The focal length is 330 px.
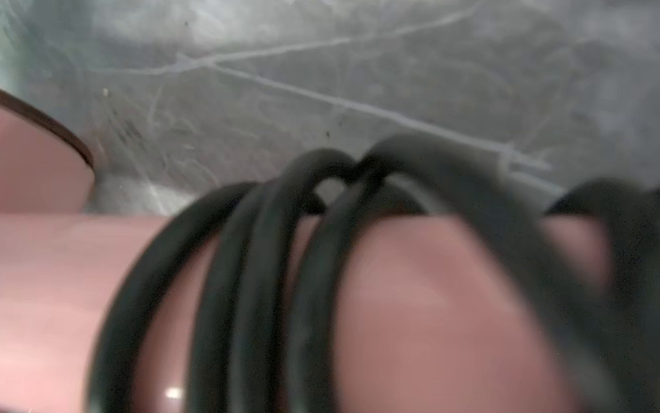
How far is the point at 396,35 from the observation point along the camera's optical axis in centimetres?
7.4

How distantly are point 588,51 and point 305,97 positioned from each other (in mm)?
58

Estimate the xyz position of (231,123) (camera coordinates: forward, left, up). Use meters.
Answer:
(0.094, 0.028, 0.022)

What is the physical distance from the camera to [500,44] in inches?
2.67

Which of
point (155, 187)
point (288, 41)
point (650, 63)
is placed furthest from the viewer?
point (155, 187)

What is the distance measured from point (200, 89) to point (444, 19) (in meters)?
0.067

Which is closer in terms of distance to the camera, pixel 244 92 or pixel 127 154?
pixel 244 92

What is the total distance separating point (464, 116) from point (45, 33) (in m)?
0.145

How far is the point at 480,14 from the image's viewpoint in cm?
6.8

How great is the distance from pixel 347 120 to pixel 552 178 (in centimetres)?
4.5

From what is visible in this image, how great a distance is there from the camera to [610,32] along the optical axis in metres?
0.062

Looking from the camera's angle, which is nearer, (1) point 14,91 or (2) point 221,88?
(2) point 221,88

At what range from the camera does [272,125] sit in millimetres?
89

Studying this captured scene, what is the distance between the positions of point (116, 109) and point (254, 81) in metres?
0.056

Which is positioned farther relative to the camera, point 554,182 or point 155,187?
point 155,187

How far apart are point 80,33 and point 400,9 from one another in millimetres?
107

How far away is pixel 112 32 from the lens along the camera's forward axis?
0.104 metres

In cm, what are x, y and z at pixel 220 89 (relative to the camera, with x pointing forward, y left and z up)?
(9.3, 3.1, 3.1)

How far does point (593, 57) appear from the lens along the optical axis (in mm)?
63

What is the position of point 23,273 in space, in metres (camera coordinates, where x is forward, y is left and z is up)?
(0.058, 0.057, -0.012)

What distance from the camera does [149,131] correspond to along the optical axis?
106mm

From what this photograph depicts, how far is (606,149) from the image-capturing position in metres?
0.065

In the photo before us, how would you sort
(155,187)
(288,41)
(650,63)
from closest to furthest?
(650,63), (288,41), (155,187)
